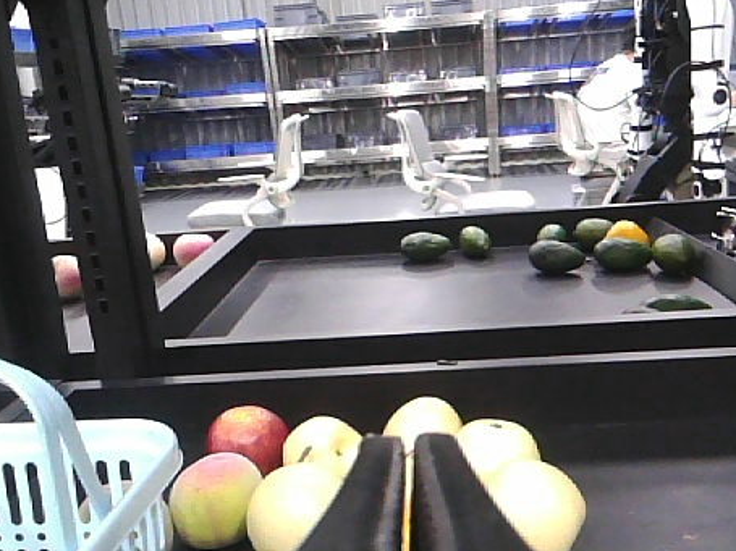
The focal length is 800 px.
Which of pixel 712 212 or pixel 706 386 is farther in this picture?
pixel 712 212

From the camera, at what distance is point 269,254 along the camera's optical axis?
1636mm

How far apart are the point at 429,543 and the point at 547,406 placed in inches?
29.31

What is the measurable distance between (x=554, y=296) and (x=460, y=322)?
0.186 m

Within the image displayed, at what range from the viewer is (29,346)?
0.918 metres

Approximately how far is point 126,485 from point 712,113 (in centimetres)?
209.4

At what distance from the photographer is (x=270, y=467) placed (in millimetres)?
726

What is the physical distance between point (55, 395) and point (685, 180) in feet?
7.518

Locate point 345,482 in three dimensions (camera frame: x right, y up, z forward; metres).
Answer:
(-0.003, -0.025, 0.097)

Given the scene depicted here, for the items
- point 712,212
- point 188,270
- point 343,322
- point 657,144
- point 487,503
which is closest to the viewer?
point 487,503

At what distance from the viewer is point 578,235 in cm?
147.1

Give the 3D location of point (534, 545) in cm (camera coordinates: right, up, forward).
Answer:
(11.6, -18.9, 55.1)

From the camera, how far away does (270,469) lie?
2.384ft

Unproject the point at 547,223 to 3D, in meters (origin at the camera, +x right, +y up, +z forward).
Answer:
(0.358, 0.103, 1.580)

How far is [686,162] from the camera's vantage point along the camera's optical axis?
7.741 ft

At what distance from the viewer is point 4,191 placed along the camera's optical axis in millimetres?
884

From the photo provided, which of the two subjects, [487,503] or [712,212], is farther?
[712,212]

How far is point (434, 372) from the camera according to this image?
2.656ft

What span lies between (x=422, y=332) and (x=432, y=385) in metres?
0.112

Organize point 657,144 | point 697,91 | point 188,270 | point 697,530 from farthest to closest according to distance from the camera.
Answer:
1. point 657,144
2. point 697,91
3. point 188,270
4. point 697,530

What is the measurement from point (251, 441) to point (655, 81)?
209.0 centimetres

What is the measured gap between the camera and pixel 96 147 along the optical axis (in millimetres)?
826

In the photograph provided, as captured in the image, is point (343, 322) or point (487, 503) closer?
point (487, 503)
